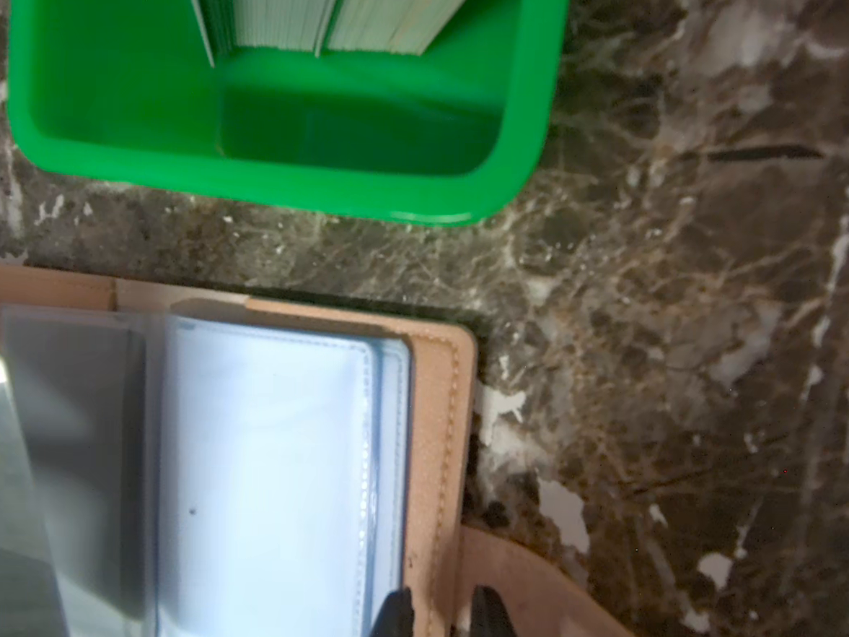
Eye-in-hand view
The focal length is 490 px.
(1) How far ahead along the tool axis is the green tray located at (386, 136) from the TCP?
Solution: approx. 0.051 m
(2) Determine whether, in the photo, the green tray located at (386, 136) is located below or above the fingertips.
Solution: above
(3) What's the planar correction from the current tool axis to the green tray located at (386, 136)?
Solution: left: 0.009 m / up: 0.077 m
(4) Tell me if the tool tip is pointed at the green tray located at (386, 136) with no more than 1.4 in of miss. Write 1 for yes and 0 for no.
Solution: 0
